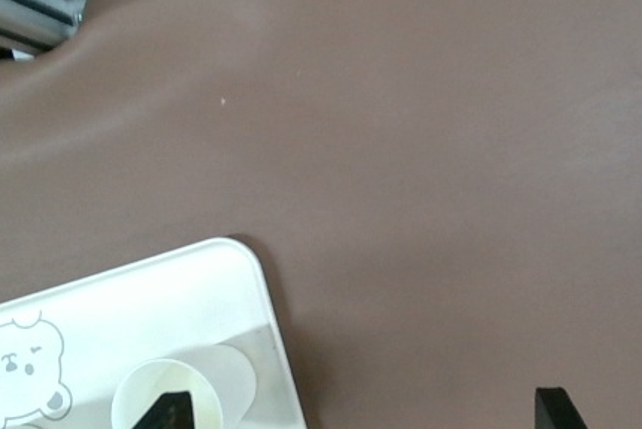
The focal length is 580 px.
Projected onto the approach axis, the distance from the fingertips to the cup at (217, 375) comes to 215 mm.
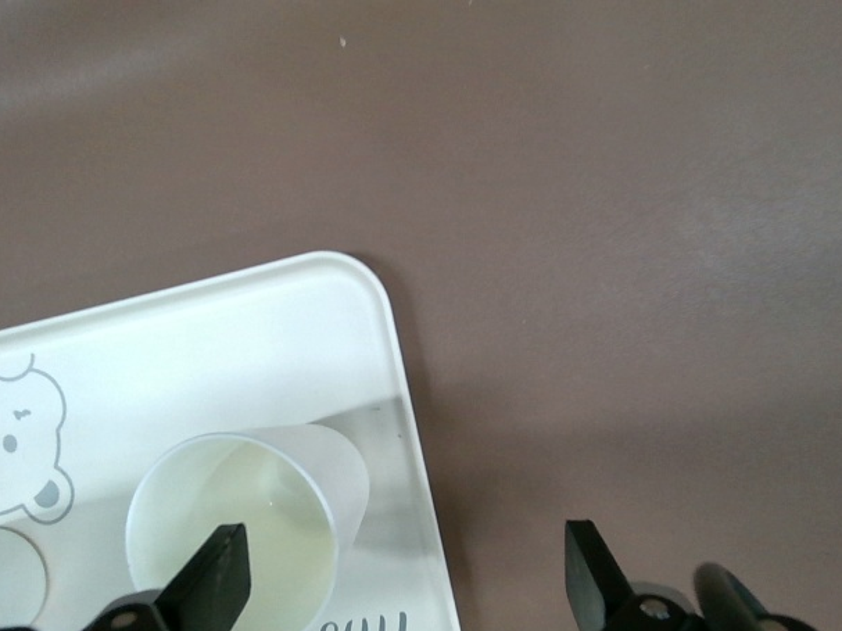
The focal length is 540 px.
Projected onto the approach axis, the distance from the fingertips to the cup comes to 33 mm.
